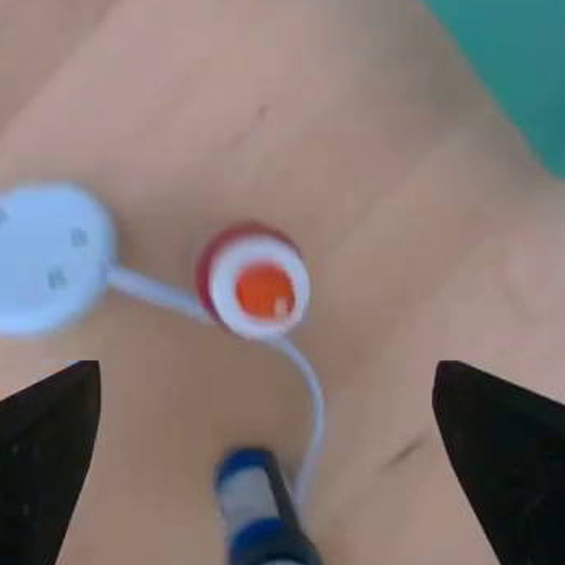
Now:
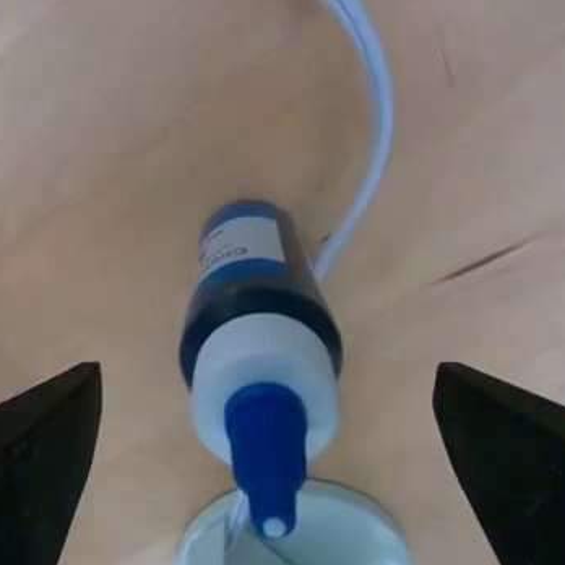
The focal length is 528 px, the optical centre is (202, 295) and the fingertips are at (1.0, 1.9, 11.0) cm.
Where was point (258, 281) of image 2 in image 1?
[267, 539]
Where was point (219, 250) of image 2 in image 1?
[236, 506]
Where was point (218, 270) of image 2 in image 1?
[237, 529]
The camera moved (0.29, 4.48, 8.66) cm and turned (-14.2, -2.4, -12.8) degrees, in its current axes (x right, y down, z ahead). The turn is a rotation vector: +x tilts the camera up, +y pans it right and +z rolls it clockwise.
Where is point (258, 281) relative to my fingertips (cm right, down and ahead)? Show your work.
Match in image 1: (267, 539)
Lens distortion: small
With the camera's turn undone = (267, 539) rotated by (14.2, 2.4, 12.8) degrees = (246, 405)
Parallax in y = 405 - 281 = 124 px
Pixels from centre = 405 - 295 = 110 px
Depth = (focal length × move down - pixels from centre × move ahead) / parallax = (528 × 4.48 - 110 × 8.66) / 124 = (2365.44 - 952.6) / 124 = 1412.84 / 124 = 11.4 cm
Right of the camera = (x - centre x) × depth / focal length = (258 - 202) × 11.4 / 528 = 1.2 cm
Down from the camera = (y - centre y) × depth / focal length = (281 - 295) × 11.4 / 528 = -0.3 cm
From the fingertips = (right, down, depth) - fingertips = (1.2, -0.3, 11.4) - (1.0, 1.9, 11.0) = (0.2, -2.2, 0.4) cm
Would closing now pinch that exact spot? no
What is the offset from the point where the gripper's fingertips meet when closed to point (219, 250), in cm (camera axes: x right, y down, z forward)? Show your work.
Match in image 1: (236, 506)
Lens distortion: small
With the camera's turn undone = (236, 506) rotated by (14.2, 2.4, 12.8) degrees = (225, 371)
Parallax in y = 371 - 250 = 121 px
Pixels from centre = 371 - 295 = 76 px
Depth = (focal length × move down - pixels from centre × move ahead) / parallax = (528 × 4.48 - 76 × 8.66) / 121 = (2365.44 - 658.16) / 121 = 1707.28 / 121 = 14.1 cm
Right of the camera = (x - centre x) × depth / focal length = (219 - 202) × 14.1 / 528 = 0.5 cm
Down from the camera = (y - centre y) × depth / focal length = (250 - 295) × 14.1 / 528 = -1.2 cm
From the fingertips = (right, down, depth) - fingertips = (0.5, -1.2, 14.1) - (1.0, 1.9, 11.0) = (-0.5, -3.1, 3.1) cm
Would closing now pinch that exact spot? no
